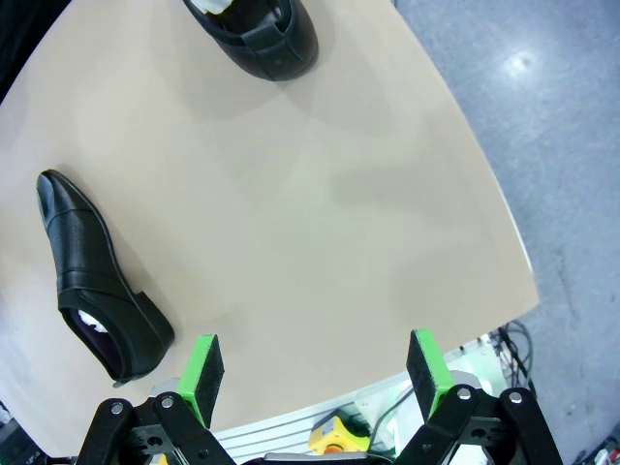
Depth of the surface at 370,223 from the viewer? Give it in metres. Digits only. 0.322
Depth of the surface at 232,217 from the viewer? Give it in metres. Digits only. 0.343
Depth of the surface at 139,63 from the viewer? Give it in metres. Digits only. 0.307
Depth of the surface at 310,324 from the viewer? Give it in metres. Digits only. 0.366
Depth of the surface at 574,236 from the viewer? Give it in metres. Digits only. 1.089
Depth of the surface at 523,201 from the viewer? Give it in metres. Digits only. 1.097
